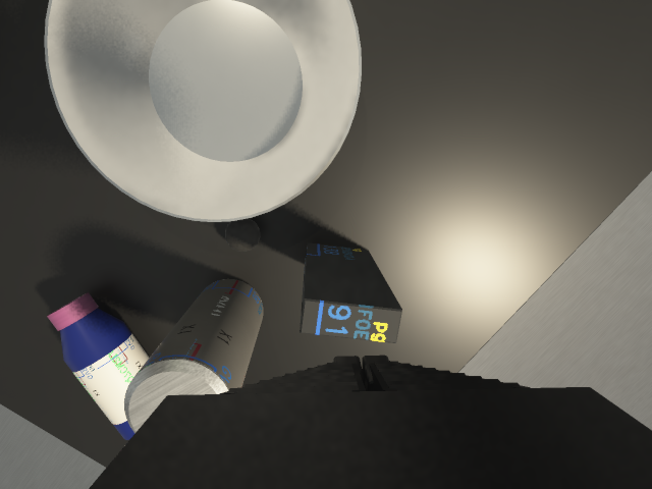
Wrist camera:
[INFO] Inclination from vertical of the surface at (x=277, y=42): 90°
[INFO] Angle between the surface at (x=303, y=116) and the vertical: 40°
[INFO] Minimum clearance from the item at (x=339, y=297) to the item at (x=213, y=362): 4.3 centimetres
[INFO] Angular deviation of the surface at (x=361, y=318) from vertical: 90°
